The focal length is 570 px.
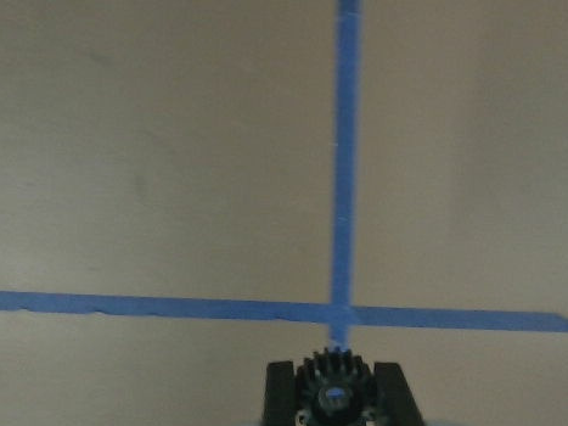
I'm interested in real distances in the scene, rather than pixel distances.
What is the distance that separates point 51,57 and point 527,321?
253mm

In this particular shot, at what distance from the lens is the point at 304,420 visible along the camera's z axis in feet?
0.42

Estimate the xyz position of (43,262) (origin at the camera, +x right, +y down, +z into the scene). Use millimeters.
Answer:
(-114, 23, 271)

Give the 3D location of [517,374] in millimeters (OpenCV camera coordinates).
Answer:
(116, 80, 282)

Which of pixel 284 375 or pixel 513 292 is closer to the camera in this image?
pixel 284 375

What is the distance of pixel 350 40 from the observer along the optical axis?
0.24 meters

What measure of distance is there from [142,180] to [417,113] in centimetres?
12.8

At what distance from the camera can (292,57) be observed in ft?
0.81

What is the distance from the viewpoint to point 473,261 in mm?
268

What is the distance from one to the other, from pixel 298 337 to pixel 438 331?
0.224 feet

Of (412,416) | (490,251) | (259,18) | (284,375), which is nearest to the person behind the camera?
(412,416)

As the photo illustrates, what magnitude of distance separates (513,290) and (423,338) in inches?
1.93

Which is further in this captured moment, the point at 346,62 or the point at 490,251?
the point at 490,251

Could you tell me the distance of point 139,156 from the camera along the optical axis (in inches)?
10.14

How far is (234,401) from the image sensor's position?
0.29 meters

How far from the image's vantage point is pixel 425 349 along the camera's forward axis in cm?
27.9

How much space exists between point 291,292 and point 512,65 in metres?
0.14

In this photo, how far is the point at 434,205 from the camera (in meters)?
0.26

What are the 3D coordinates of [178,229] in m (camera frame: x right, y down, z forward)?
(-0.049, 0.008, 0.266)

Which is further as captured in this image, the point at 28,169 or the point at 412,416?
the point at 28,169

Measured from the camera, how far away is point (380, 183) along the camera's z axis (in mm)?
259

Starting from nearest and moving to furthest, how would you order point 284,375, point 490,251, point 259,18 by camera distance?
point 284,375 < point 259,18 < point 490,251

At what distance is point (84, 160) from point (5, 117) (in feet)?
0.13
